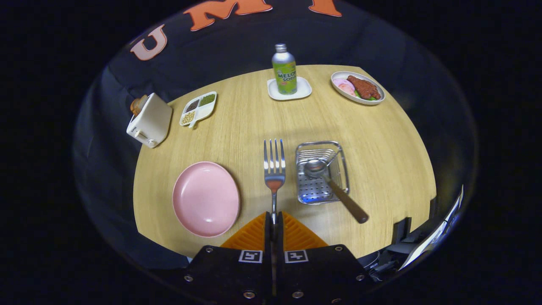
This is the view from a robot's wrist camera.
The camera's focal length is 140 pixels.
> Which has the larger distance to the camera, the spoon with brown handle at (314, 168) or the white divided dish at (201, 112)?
That would be the white divided dish.
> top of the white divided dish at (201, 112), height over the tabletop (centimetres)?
Its top is 1.8 centimeters up.
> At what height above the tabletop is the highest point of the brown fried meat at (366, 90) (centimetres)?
Its top is 2.5 centimeters up.
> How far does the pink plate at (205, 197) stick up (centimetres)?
It's 2.3 centimeters tall.
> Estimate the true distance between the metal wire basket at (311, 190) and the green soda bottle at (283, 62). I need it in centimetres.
35.7 centimeters
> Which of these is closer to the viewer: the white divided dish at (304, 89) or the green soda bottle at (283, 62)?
The green soda bottle sits closer.
